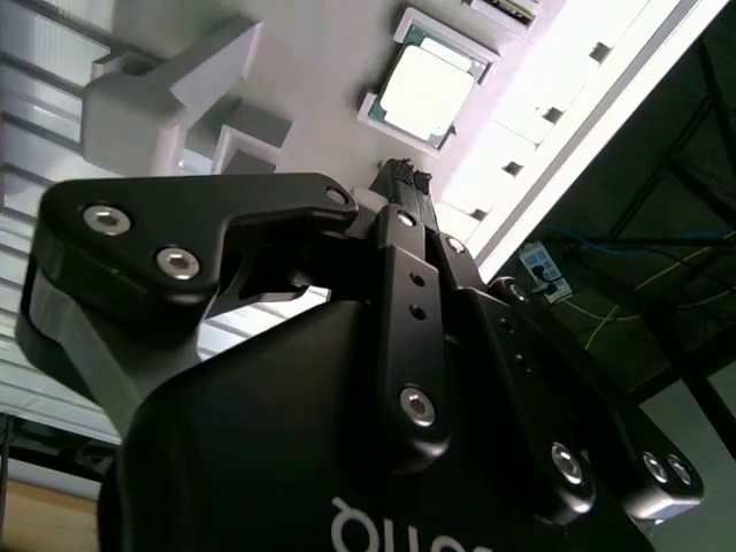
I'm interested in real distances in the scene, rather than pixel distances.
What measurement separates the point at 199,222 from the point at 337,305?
3.1 cm

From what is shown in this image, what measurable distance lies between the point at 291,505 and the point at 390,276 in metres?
0.05

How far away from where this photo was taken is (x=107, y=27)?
25.6cm

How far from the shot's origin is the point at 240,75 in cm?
26.0

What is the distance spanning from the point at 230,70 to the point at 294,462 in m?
0.22

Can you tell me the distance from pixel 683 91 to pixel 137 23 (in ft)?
3.88

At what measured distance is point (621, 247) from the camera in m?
1.14

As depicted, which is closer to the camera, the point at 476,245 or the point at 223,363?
the point at 223,363

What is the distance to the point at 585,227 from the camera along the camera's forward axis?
126.7 cm

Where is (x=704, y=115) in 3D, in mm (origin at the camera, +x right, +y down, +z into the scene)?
(794, -372, 1055)

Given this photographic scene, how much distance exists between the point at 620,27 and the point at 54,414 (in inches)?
24.39

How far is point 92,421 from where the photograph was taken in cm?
50.8

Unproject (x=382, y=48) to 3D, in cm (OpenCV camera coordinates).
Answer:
(0.9, -12.5, 25.2)

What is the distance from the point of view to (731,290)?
135.3cm

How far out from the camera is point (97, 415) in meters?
0.50

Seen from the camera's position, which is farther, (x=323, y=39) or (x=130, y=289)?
(x=323, y=39)

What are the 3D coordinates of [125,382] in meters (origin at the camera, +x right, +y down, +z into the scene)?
(-0.036, 0.016, 0.067)

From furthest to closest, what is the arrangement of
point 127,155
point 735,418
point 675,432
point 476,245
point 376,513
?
point 675,432 → point 735,418 → point 476,245 → point 127,155 → point 376,513

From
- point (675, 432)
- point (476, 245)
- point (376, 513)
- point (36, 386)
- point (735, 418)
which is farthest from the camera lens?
point (675, 432)

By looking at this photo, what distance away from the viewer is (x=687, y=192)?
117.0 centimetres

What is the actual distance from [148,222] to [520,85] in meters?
0.25

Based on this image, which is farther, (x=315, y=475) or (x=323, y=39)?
(x=323, y=39)

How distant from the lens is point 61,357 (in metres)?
0.08
